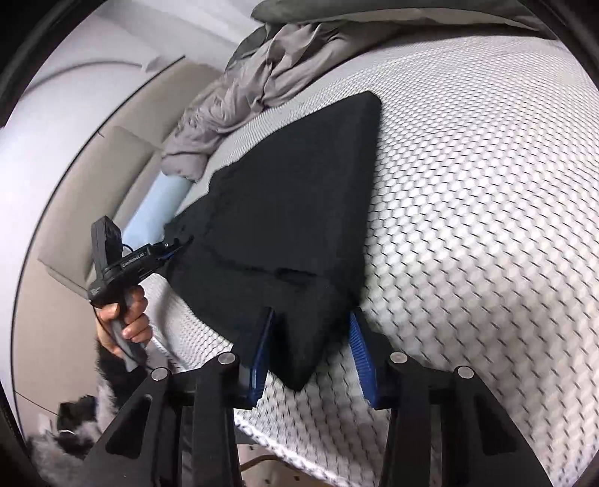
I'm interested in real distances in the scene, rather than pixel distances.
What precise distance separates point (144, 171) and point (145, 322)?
1.230 m

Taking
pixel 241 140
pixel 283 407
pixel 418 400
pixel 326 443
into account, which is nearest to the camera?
pixel 418 400

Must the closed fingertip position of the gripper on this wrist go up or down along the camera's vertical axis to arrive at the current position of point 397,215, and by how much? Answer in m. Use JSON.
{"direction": "up", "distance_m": 0.071}

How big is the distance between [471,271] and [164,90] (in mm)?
2049

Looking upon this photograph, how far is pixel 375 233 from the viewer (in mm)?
189

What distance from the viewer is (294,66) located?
522 millimetres

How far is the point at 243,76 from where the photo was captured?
610 mm

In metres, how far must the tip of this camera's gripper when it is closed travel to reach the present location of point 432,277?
0.086

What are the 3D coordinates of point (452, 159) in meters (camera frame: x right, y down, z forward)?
(0.129, -0.087, 0.165)

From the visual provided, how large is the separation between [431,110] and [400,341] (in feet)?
0.835

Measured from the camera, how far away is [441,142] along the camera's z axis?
0.180 metres

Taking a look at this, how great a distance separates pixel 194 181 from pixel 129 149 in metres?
0.740

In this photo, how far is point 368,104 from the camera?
9.46 inches

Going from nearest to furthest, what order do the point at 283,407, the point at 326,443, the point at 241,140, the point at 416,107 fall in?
the point at 326,443, the point at 283,407, the point at 416,107, the point at 241,140

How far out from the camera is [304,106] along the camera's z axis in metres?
0.483

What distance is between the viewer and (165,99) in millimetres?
1179

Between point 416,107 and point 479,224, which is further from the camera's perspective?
point 416,107

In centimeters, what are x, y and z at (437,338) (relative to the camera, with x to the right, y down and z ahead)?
(8.0, 5.1, 12.1)

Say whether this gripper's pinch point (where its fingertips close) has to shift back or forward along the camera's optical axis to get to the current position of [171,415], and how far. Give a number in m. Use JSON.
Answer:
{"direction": "back", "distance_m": 0.076}

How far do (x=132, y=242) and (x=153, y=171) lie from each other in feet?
1.803

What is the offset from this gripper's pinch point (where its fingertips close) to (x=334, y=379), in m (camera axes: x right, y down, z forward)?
(0.018, 0.055, 0.024)

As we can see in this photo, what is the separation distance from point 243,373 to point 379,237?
0.147 metres

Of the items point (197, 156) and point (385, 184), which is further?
point (197, 156)

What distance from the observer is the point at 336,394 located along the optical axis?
5.76 inches

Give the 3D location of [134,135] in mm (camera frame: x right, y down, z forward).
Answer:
(-1139, -789, 1029)

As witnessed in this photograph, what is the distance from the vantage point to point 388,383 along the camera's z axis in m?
0.074

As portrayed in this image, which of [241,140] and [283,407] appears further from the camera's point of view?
[241,140]
